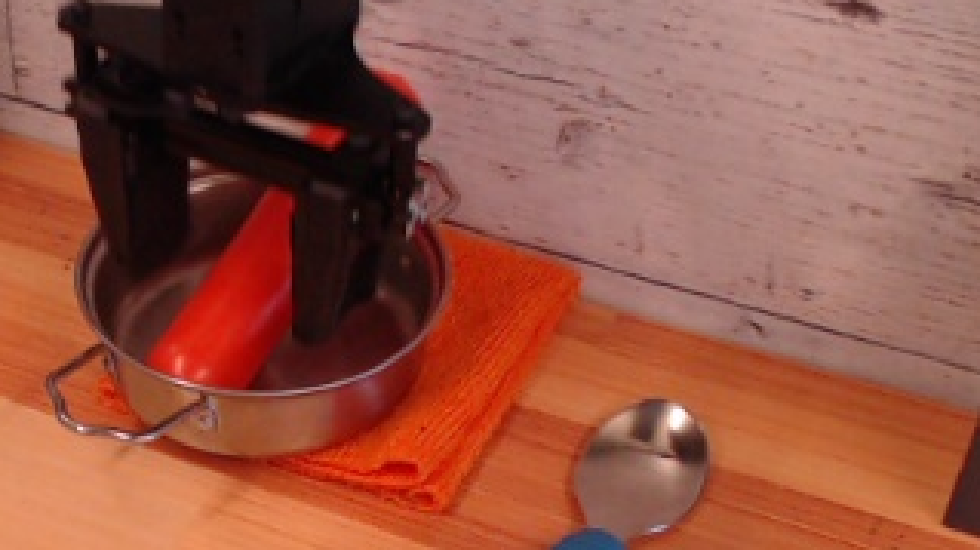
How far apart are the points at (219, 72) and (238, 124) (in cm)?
2.5
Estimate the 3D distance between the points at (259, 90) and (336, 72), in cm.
2.1
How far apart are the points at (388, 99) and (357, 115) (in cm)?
1.0
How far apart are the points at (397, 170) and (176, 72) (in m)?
0.06
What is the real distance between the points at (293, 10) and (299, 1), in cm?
0.3
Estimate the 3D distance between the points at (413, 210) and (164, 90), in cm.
7.5
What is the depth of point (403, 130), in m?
0.42
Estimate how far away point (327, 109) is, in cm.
42.7
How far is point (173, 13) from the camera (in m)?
0.43
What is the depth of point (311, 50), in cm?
44.3
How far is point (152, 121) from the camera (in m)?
0.46
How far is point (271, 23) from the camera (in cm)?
42.2
